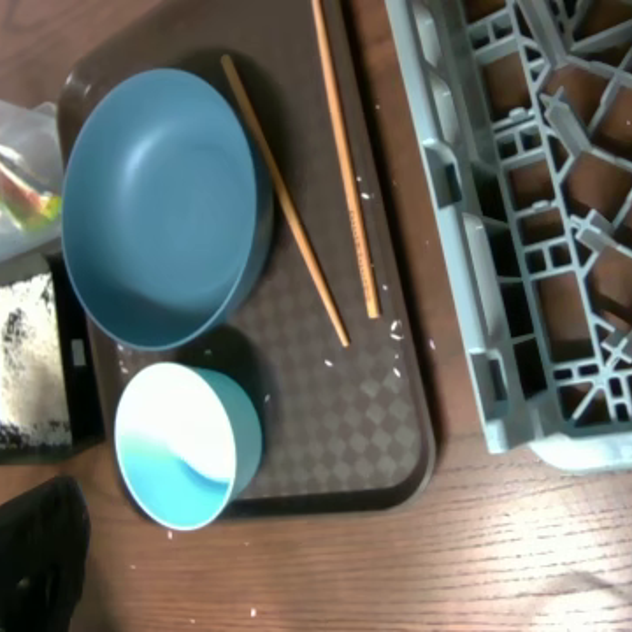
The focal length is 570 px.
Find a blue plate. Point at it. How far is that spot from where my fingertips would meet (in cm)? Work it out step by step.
Where the fingertips would meet: pixel (356, 522), depth ≈ 9.5 cm
Blue plate: pixel (165, 186), depth ≈ 45.9 cm
Forward = object depth - fingertip depth = 45.9 - 9.5 = 36.4 cm
Right of the fingertips ≈ -15.5 cm
Down from the fingertips ≈ -13.7 cm
Total distance = √(forward² + right² + down²) = √(36.4² + (-15.5)² + (-13.7)²) = 41.9 cm
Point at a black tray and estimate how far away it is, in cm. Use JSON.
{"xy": [337, 395], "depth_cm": 39.1}
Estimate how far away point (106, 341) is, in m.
0.499
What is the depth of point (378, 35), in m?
0.372
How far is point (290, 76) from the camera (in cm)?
40.4
